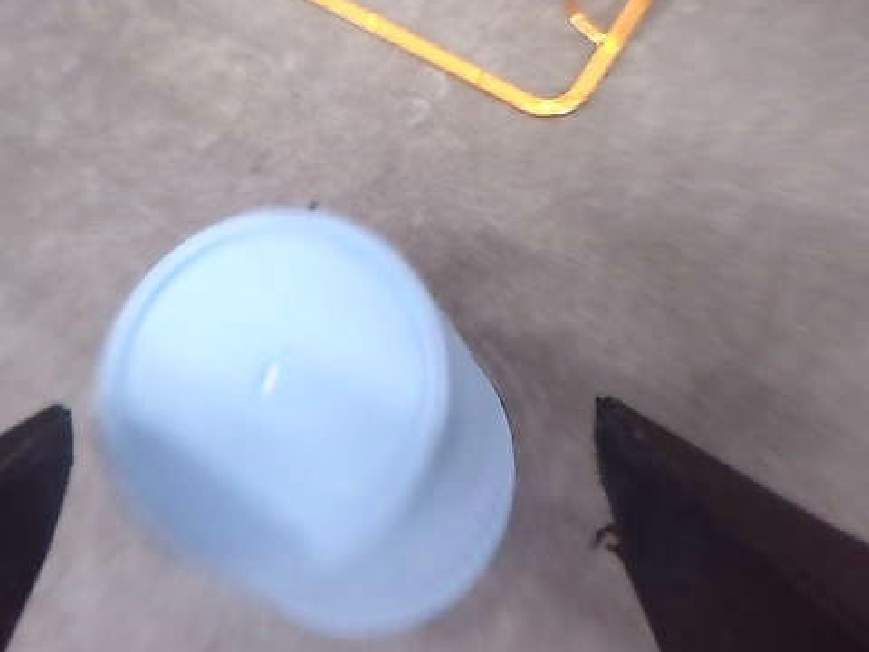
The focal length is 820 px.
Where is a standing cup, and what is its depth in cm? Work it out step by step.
Location: (292, 408)
Opposite edges: (156, 537), (452, 329)
Size in pixels = √((452 − 156)² + (537 − 329)²) = 362 px
Real size ≈ 5.5 cm
Distance = focal length × real size ÷ size in pixels = 820 × 5.5 ÷ 362 = 12.5 cm
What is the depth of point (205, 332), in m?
0.130
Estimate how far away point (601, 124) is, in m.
0.251
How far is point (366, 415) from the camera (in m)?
0.123
